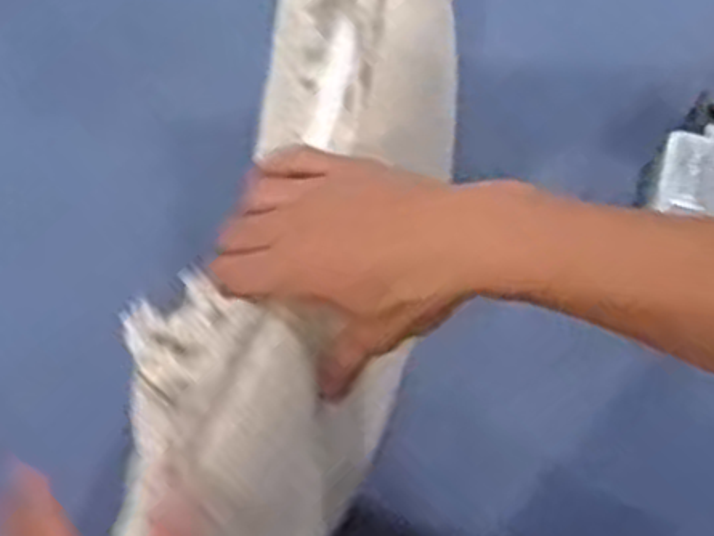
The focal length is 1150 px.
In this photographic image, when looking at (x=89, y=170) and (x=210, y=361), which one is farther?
(x=89, y=170)

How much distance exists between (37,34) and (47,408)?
0.29 meters

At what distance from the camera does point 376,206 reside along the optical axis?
53.7cm

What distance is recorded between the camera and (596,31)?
856mm

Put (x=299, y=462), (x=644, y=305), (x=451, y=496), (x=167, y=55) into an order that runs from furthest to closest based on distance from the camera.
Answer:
(x=167, y=55) > (x=451, y=496) > (x=299, y=462) > (x=644, y=305)

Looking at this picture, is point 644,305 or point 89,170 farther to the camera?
point 89,170

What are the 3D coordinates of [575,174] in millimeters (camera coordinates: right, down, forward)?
(147, -65, 819)

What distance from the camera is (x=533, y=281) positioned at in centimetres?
51.4

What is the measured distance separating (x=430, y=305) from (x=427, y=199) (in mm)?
48

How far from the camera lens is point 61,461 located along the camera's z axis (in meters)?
0.73

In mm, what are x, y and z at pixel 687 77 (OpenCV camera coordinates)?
(231, -136, 854)

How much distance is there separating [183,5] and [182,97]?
0.269 feet

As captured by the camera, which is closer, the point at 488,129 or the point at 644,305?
the point at 644,305

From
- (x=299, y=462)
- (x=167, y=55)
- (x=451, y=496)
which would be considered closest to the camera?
(x=299, y=462)

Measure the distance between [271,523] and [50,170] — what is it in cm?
34.4

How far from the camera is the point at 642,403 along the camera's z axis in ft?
2.52

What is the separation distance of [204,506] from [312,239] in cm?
13.2

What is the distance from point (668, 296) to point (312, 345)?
0.17 m

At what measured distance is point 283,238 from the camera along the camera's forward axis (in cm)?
54.3

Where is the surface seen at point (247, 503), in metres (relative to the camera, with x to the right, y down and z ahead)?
(-0.053, 0.113, 0.560)

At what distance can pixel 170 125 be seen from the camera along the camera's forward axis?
807mm

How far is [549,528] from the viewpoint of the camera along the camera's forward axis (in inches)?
29.51

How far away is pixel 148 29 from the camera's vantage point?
845 millimetres
